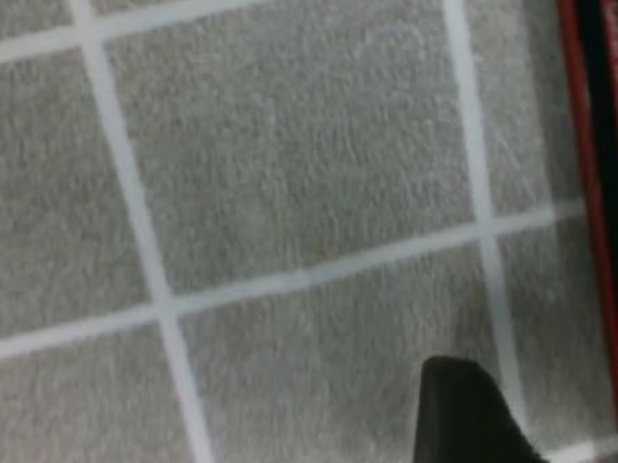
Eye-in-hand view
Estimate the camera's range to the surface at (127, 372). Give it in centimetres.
Close to 12.4 cm.
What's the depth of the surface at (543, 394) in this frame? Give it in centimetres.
Roughly 13.5 cm.
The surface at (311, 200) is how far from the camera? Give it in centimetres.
That's 12.2 cm.
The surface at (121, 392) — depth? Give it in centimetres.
It's 12.5 cm away.
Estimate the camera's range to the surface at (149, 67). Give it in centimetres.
11.5 cm, roughly.
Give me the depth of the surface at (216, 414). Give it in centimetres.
Maybe 12.8 cm.
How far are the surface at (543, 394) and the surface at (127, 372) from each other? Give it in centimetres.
Looks like 6.6 cm.
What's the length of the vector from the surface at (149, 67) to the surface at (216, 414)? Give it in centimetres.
approx 5.4 cm
